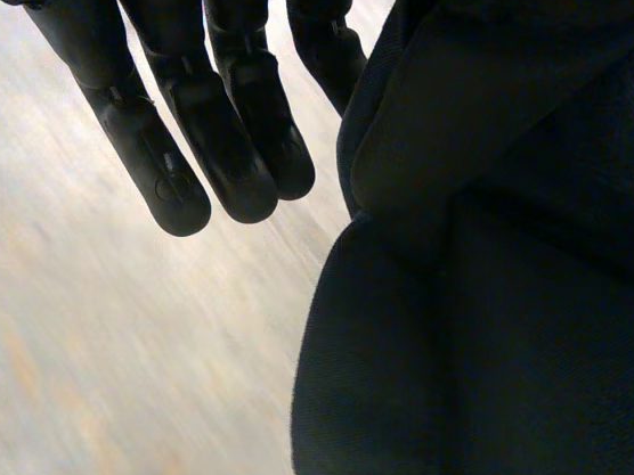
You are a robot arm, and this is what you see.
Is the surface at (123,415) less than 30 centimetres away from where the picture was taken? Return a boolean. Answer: false
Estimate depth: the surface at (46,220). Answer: around 56.9 centimetres
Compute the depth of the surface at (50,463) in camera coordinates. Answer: around 45.9 centimetres
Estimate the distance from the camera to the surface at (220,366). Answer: around 51.4 centimetres
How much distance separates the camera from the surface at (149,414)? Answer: around 48.7 centimetres
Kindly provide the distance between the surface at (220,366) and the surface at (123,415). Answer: around 11.5 centimetres
